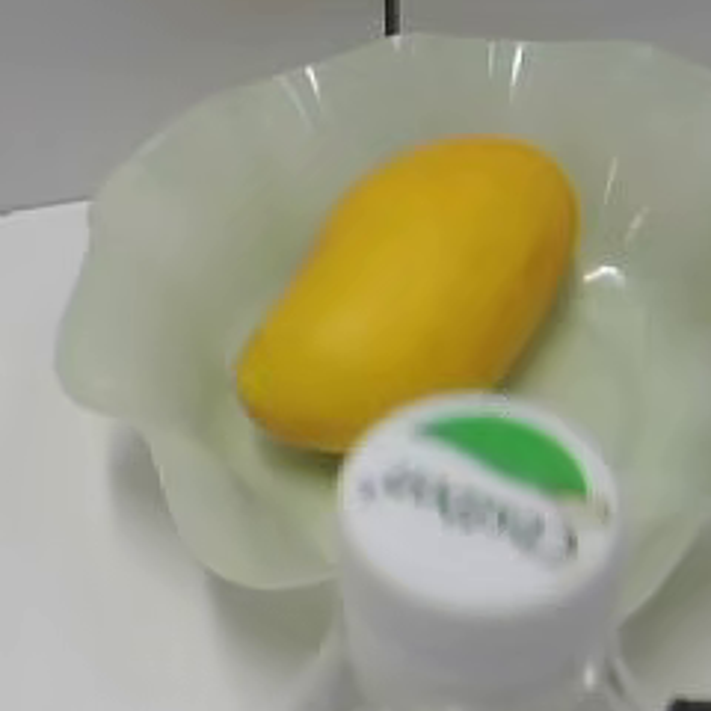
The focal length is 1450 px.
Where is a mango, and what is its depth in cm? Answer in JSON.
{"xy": [425, 285], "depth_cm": 36.3}
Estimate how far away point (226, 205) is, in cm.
41.4
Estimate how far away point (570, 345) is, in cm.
40.9
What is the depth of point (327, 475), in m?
0.39
